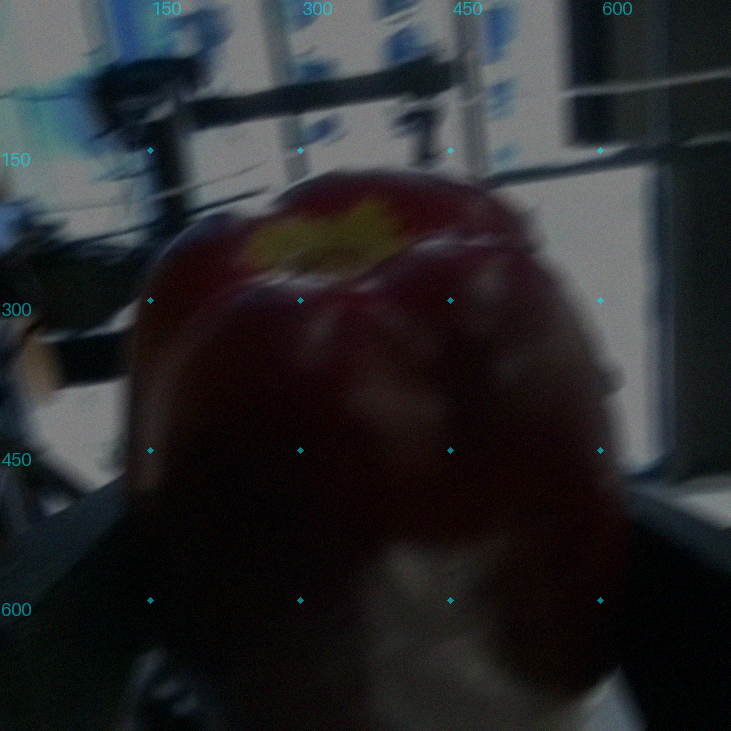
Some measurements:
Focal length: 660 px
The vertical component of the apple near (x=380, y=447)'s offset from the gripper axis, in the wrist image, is 25 mm up.
